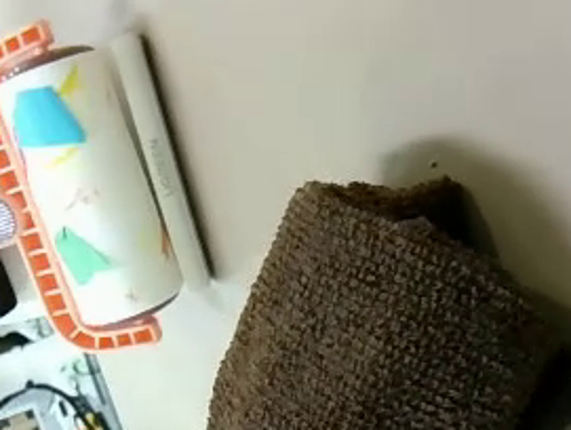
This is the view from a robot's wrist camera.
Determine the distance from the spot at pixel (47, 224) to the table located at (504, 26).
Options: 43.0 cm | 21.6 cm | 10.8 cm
21.6 cm

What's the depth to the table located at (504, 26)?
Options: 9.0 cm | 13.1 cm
13.1 cm

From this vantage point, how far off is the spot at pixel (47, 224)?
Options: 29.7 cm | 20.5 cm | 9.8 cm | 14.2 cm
29.7 cm

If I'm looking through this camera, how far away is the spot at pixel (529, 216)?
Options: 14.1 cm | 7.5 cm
14.1 cm

